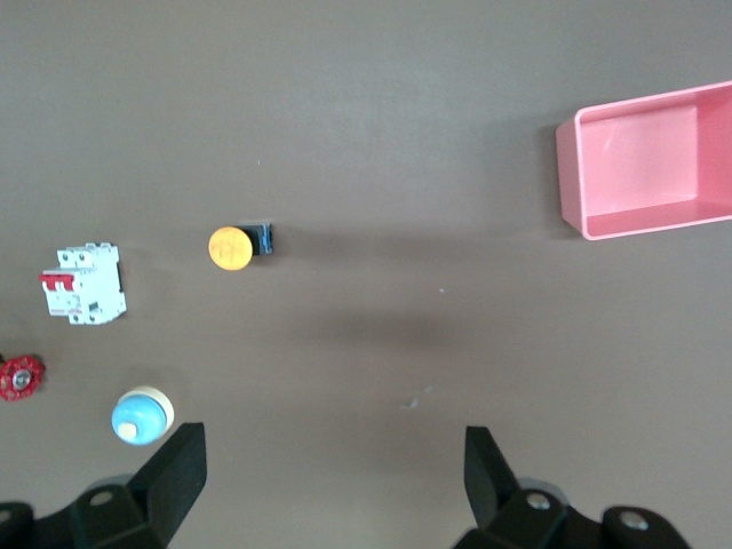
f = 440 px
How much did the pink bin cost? Can't tell the bin's price from a photo.
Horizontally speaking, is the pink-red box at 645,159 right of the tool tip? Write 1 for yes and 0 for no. 1
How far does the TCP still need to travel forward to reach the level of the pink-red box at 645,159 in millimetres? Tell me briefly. 274 mm along the approach axis.
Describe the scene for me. A top-down view of a plain grey surface with a few small parts spread over the left side and an open, empty pink bin at the upper right. Two black gripper fingers reach in from the bottom edge.
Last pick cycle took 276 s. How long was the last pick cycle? The last pick cycle took 276 s.
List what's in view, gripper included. Pink bin, yellow-topped button-like part, white module with red lever, red round knob-like part, blue-and-white domed part, black gripper fingers.
